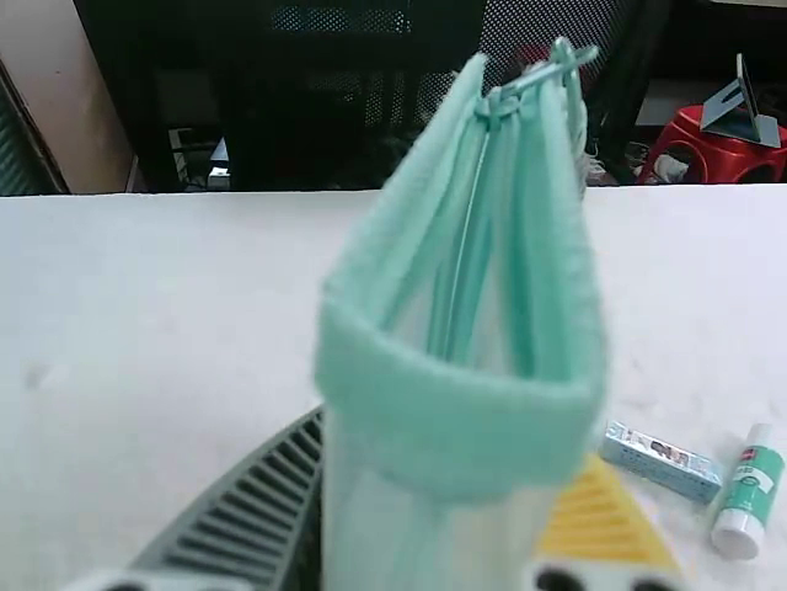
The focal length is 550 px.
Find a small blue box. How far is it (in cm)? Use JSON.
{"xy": [660, 454], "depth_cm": 27.8}
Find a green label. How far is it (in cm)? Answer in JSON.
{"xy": [744, 490], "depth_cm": 26.4}
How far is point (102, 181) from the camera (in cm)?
106.4
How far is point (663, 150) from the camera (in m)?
1.600
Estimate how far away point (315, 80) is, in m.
0.562
